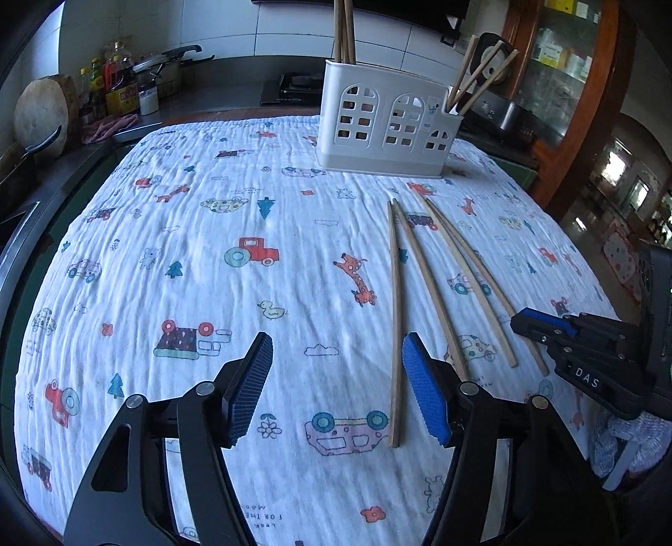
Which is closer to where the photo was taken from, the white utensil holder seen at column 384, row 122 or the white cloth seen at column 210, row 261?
The white cloth is the nearer one.
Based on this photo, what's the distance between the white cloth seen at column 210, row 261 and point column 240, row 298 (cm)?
~4.8 cm
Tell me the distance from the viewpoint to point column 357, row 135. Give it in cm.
Maybe 28.9 cm.
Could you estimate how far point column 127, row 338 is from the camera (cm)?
The camera is 13.7 cm from point column 127, row 338.
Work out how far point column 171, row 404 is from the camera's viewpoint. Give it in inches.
It's 2.5 in away.
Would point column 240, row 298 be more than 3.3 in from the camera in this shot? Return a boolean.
True
